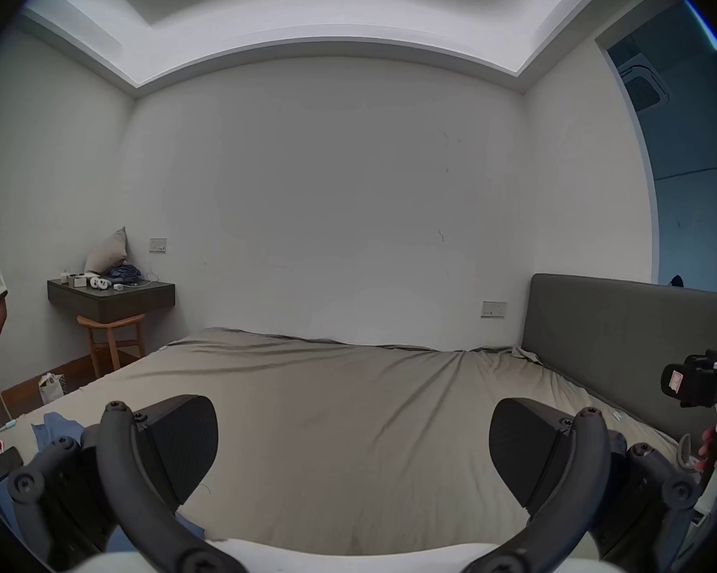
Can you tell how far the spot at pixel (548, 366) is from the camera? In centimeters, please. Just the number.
102.3
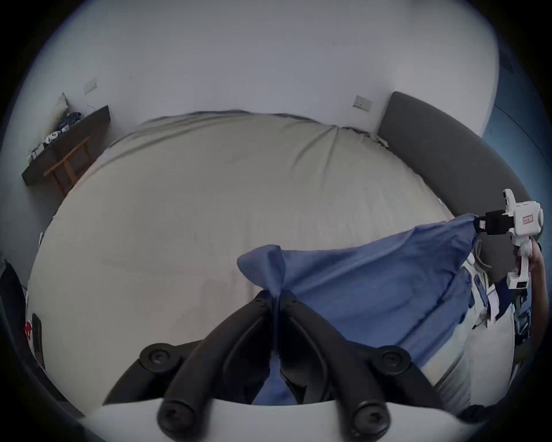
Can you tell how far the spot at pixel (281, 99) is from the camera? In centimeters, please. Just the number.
92.6
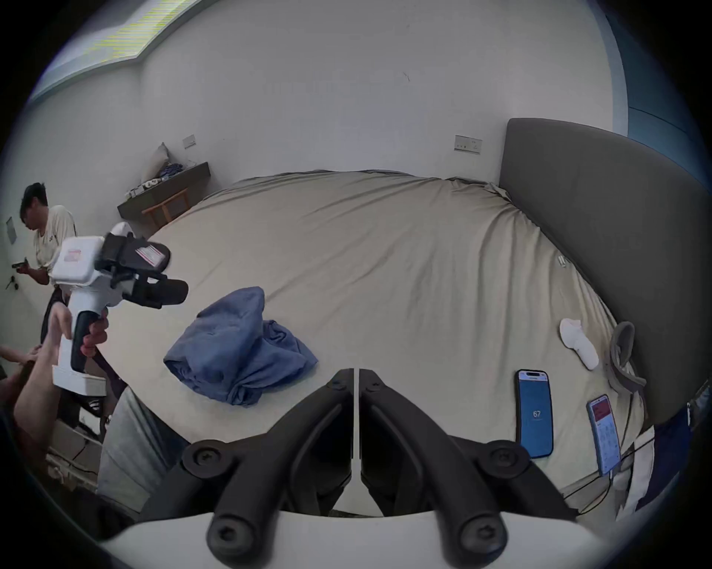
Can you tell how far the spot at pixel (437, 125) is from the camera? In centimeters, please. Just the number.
97.8
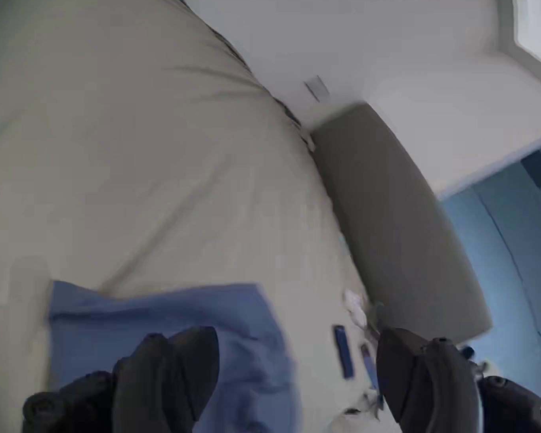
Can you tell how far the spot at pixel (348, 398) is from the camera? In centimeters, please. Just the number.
41.7
